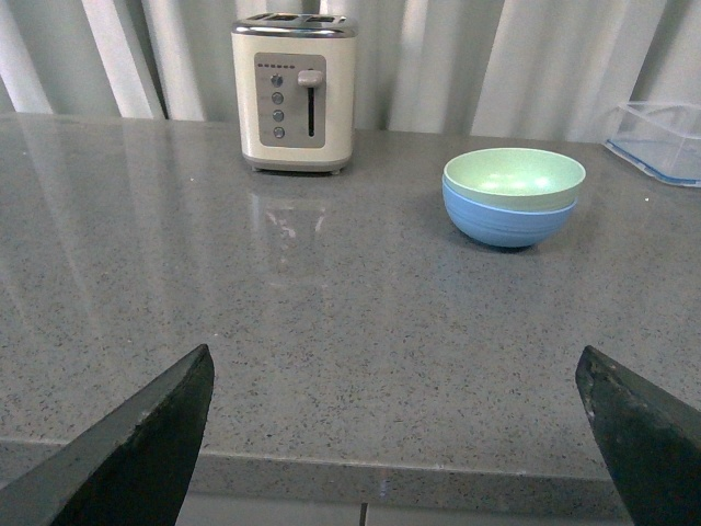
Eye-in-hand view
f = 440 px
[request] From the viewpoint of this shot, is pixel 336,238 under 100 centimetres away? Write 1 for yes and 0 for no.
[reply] 1
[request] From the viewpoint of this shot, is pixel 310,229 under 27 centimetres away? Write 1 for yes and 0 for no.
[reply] 0
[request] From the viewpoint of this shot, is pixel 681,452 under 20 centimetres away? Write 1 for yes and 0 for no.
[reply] 1
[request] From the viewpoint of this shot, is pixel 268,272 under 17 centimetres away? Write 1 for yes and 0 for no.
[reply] 0
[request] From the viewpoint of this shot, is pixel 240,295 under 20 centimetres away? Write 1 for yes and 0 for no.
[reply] 0
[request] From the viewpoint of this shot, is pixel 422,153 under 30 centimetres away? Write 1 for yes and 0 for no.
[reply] 0
